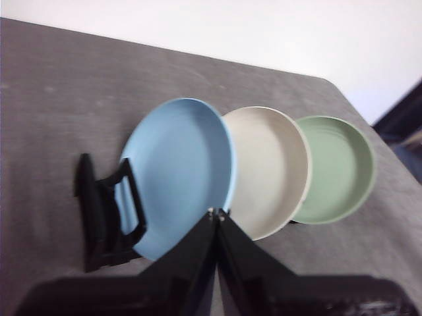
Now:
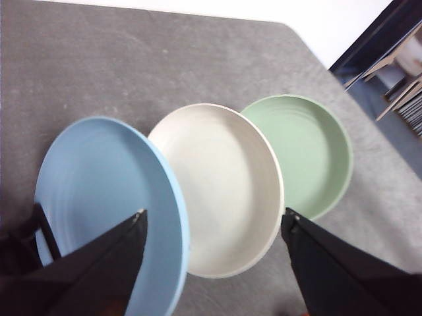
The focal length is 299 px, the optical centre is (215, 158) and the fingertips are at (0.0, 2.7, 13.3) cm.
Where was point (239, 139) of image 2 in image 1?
[280, 138]
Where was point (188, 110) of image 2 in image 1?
[242, 111]
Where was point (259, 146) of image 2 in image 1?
[296, 142]
